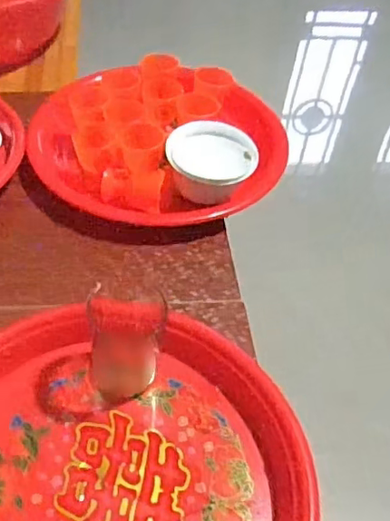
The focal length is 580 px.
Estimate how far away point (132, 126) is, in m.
0.552
